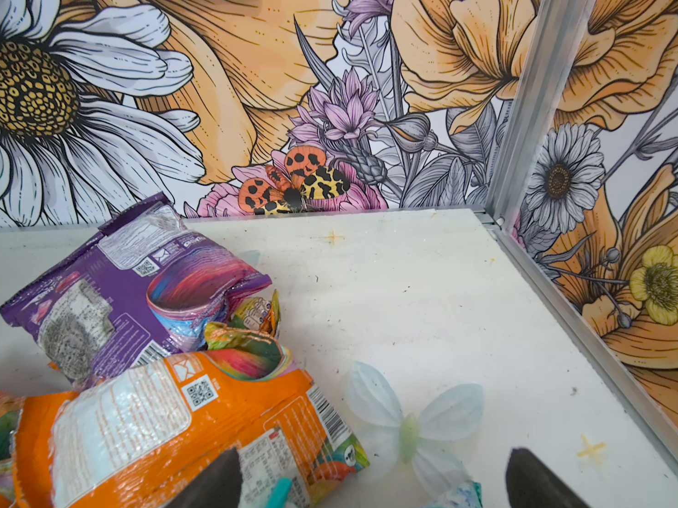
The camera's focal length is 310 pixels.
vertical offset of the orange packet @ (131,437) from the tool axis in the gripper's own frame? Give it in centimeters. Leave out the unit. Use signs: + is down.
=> 2.4
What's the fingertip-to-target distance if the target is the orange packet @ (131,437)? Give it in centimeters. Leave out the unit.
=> 11.0
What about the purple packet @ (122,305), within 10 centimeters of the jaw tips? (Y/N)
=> N
